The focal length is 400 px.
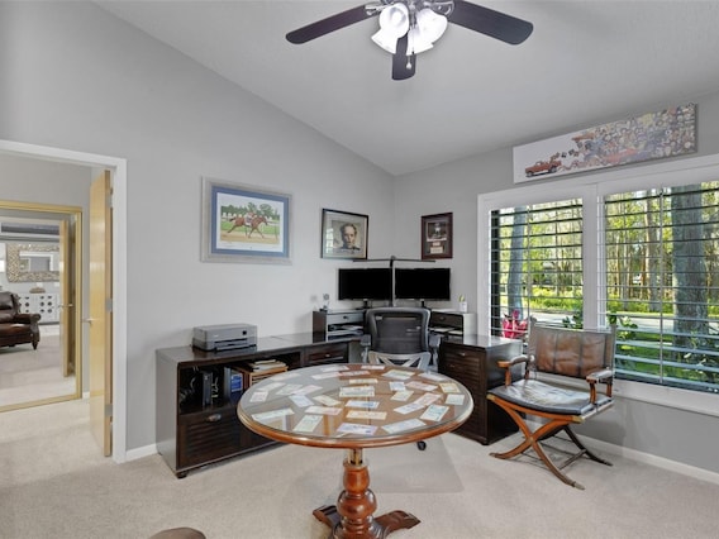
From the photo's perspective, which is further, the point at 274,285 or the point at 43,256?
the point at 43,256

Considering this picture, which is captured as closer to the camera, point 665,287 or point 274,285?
point 665,287

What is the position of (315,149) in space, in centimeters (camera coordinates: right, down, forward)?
(-45, -123, 416)

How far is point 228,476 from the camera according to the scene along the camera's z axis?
8.96ft

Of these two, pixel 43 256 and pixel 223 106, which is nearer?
pixel 223 106

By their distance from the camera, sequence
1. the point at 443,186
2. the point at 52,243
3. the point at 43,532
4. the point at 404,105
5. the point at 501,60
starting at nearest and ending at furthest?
the point at 43,532 < the point at 501,60 < the point at 404,105 < the point at 443,186 < the point at 52,243

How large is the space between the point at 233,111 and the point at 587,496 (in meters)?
3.91

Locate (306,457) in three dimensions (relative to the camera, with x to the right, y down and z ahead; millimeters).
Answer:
(-393, 1404, 3014)

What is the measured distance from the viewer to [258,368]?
3.18m

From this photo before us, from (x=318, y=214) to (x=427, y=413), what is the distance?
9.17 ft

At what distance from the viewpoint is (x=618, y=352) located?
3124 millimetres

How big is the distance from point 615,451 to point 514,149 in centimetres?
264

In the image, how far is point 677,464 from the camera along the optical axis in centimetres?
278

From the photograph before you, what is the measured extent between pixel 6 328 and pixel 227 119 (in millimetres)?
5494

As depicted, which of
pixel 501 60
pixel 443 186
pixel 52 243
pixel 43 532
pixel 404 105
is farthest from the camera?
pixel 52 243

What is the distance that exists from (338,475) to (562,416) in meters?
1.52

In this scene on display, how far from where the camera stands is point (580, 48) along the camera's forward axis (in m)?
2.51

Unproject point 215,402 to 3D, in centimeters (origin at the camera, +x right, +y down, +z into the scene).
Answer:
(-107, 99, 300)

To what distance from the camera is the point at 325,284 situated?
14.0 feet

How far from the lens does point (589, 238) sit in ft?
10.8

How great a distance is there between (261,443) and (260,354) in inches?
26.2

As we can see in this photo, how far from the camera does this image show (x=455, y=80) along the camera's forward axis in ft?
9.96

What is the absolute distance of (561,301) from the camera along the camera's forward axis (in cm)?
346
